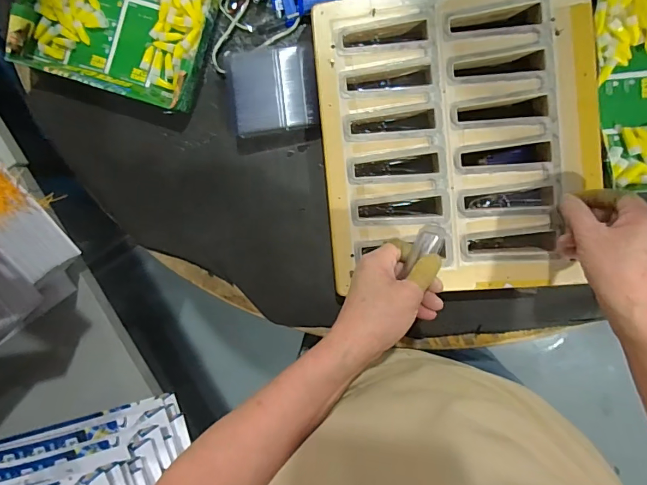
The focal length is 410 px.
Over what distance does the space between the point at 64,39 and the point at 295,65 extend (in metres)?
0.31

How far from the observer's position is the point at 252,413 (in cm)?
35.3

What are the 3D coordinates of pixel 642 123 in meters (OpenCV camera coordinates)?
(0.356, -0.137, 0.485)

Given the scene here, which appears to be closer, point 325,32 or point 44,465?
point 325,32

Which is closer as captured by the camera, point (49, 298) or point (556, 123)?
point (556, 123)

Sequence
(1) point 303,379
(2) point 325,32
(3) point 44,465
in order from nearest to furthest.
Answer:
(1) point 303,379 → (2) point 325,32 → (3) point 44,465

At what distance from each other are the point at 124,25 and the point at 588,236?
0.58 m

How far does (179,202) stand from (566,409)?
1.21 meters

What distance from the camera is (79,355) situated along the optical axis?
1.843 ft

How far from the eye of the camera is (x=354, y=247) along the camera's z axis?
0.48 metres

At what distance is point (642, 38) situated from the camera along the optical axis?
0.46 metres

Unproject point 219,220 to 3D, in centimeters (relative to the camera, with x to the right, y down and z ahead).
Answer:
(-14.1, -3.1, 53.1)

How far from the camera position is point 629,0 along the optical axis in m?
0.45

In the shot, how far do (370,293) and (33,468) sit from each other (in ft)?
1.61

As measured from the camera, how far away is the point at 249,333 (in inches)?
56.49

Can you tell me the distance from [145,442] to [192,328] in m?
0.88

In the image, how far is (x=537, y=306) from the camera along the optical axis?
0.53 meters

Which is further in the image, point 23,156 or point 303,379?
point 23,156

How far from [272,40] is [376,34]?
125mm

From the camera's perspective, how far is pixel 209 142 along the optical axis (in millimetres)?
510

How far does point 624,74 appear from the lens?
0.48m

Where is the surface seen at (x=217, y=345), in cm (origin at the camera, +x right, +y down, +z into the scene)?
(-36.6, 34.3, 138.6)

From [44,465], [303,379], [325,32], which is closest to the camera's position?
[303,379]
